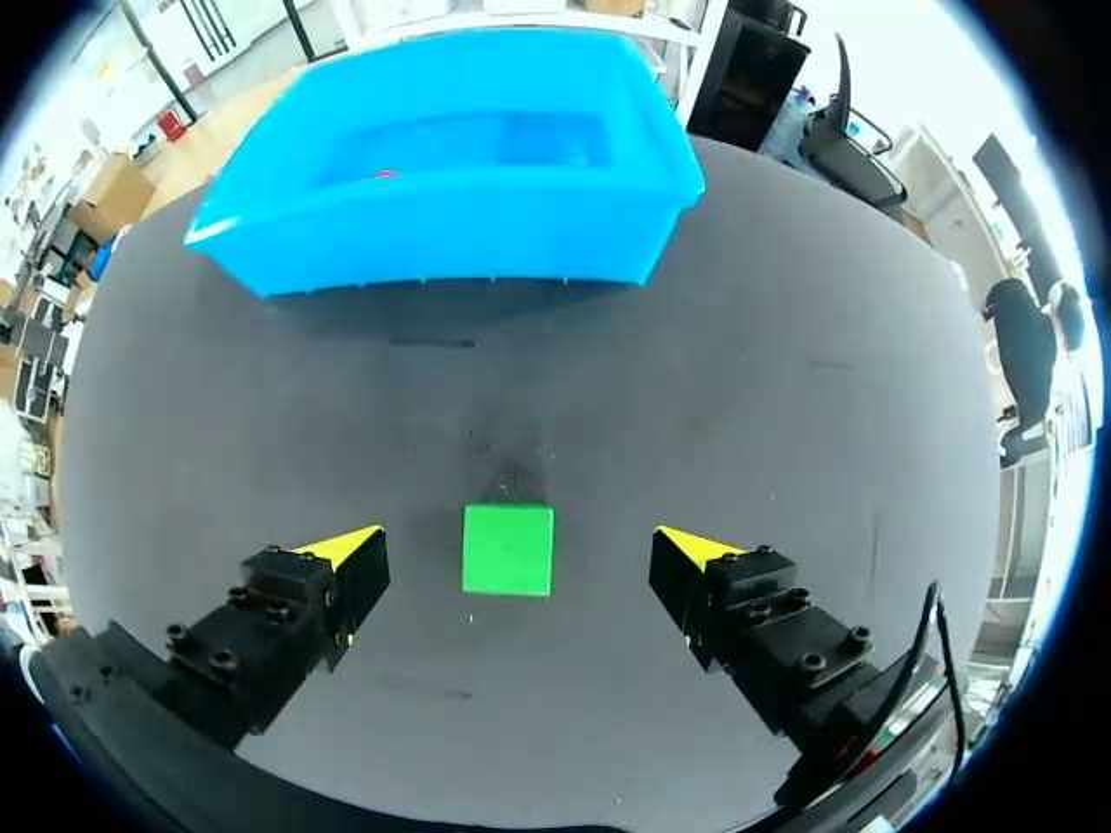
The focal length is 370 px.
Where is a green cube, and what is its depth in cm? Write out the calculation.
Position in the image: (511, 550)
Edge pixels: (461, 548), (552, 551)
Size in pixels = sqrt((552 - 461)**2 + (551 - 548)**2) = 91 px
Actual size ~ 2.8 cm
Distance from the camera = focal length * actual size / size in pixels = 370 * 2.8 / 91 = 11.4 cm
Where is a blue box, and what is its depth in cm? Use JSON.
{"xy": [434, 252], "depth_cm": 14.1}
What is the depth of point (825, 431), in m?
0.14
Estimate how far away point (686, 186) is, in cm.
9.5
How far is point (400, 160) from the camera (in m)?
0.18
